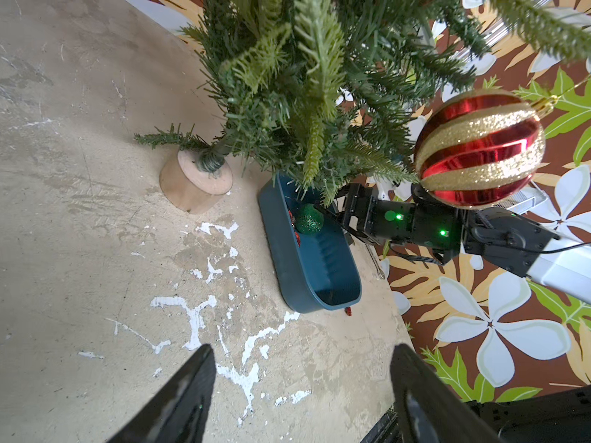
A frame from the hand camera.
Depth-wise, along the approach, the red-and-gold ball at (480, 148) lies in front of the fingers by 9.7 centimetres.
Centering the claw on the red-and-gold ball at (480, 148) means moving it 11.2 centimetres right and 5.4 centimetres up.
The gap from the gripper tips to the green glitter ball at (310, 217) is around 37.8 centimetres.
